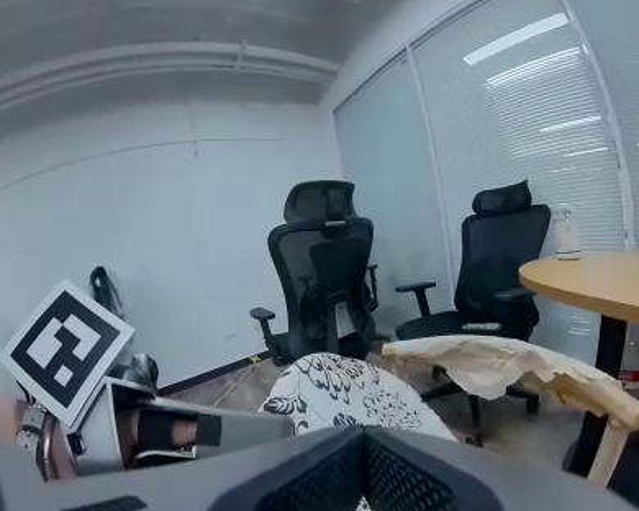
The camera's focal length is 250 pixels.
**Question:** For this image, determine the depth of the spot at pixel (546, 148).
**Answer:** Somewhere near 0.9 m.

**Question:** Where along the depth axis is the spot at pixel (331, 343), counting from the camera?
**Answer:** 1.0 m.

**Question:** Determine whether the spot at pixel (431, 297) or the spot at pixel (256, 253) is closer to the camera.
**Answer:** The spot at pixel (431, 297), I think.

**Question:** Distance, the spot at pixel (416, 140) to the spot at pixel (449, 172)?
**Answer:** Best guess: 0.4 m.

